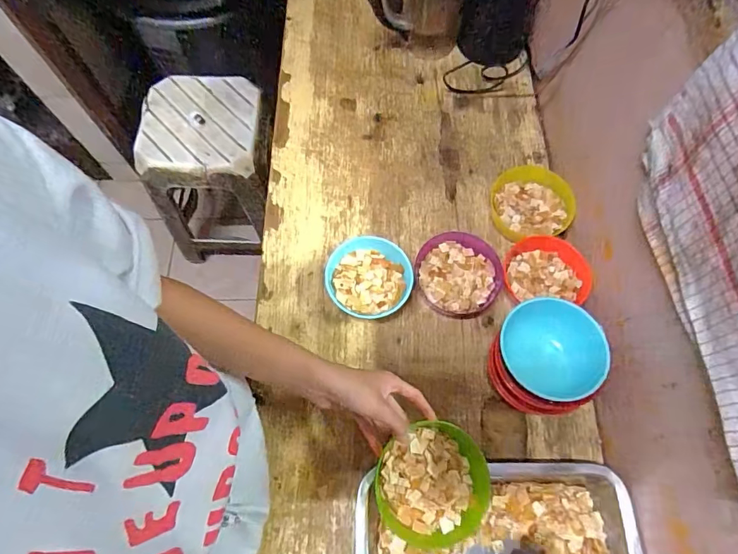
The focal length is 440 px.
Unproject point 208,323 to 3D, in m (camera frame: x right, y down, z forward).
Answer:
(-0.154, 0.045, 0.425)

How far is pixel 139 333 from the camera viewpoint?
26.0 cm

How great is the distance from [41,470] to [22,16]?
4.010 ft

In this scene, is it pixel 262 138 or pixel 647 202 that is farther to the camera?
pixel 262 138

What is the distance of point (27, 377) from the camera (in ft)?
0.668

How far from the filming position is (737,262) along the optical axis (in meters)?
0.336

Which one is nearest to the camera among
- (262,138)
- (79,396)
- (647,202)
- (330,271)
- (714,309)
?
(79,396)

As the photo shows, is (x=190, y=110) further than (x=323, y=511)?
Yes

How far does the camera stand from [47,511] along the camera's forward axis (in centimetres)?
20.4

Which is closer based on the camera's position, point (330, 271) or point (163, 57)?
point (330, 271)

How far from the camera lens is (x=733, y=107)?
0.345 meters

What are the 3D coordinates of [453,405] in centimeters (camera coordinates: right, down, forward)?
(10.7, 16.2, 55.8)

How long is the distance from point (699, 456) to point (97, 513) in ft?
1.526

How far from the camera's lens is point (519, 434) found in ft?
1.801

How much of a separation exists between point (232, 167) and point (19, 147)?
0.822 m

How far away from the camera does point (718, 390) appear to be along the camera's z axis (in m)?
0.348

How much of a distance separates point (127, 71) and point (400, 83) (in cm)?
83.2

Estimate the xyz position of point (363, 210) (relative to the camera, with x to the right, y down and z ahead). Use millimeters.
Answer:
(-8, -100, 671)

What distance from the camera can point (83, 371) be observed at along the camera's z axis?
22.8 centimetres

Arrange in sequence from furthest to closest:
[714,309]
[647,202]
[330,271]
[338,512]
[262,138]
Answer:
1. [262,138]
2. [330,271]
3. [338,512]
4. [647,202]
5. [714,309]

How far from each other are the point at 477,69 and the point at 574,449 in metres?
0.614

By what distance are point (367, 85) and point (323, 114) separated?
3.93 inches

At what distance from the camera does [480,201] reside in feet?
2.204
